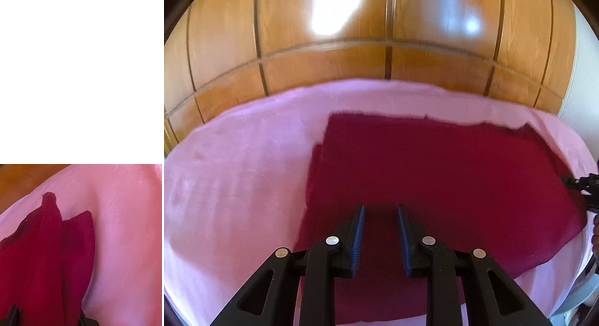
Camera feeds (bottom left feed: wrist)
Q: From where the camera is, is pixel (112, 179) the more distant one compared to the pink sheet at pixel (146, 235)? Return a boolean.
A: True
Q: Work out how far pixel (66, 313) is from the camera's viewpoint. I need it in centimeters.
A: It's roughly 9.9 cm from the lens.
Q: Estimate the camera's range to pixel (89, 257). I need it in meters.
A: The camera is 0.136 m from pixel (89, 257).
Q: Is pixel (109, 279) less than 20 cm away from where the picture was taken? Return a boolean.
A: True
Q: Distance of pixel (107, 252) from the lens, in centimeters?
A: 14.2 cm or so.
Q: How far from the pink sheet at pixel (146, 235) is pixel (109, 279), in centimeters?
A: Around 5.8 cm.
